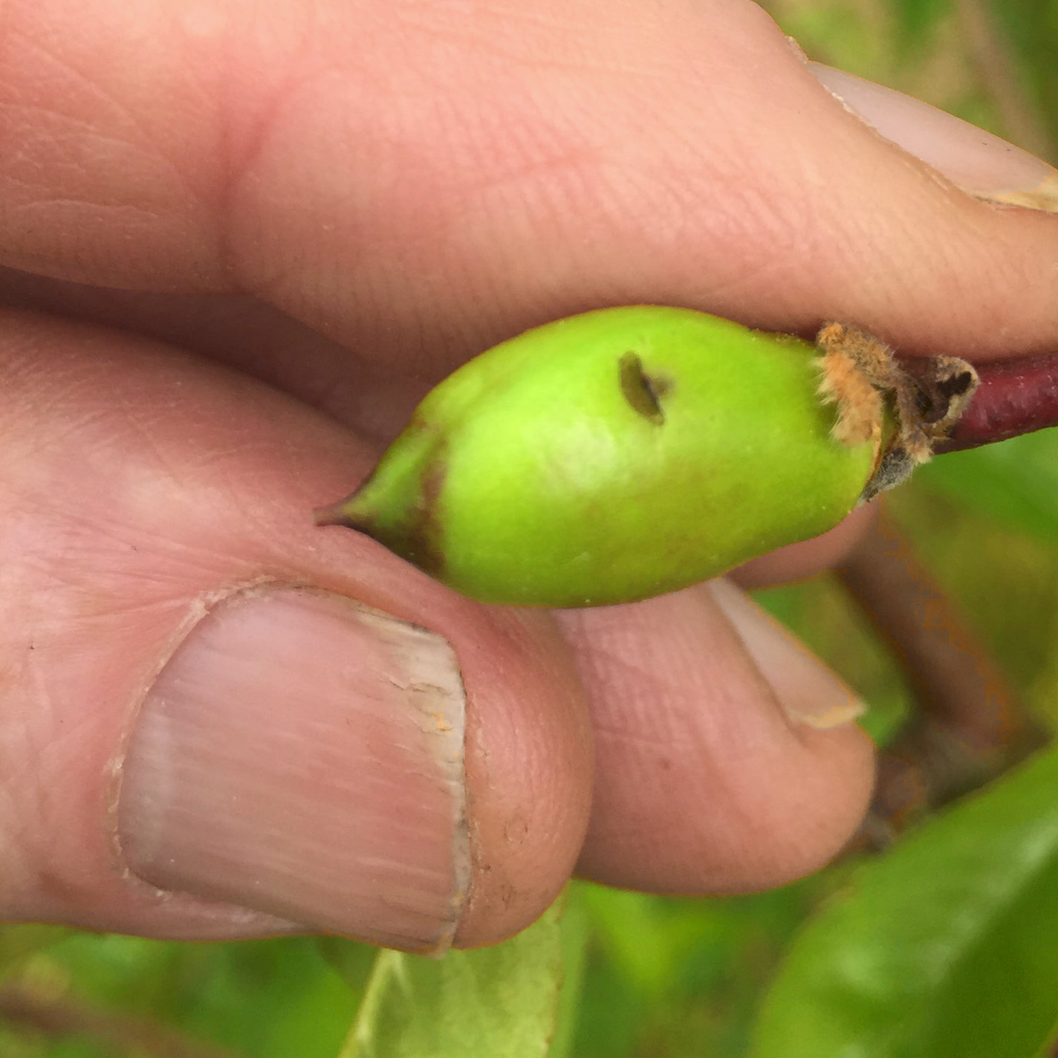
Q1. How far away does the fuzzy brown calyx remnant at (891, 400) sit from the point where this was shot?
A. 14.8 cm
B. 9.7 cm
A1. B

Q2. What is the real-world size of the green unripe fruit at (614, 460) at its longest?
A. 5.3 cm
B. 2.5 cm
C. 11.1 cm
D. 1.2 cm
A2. B

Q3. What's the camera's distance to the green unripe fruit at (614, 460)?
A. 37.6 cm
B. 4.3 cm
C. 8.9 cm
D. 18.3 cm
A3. C

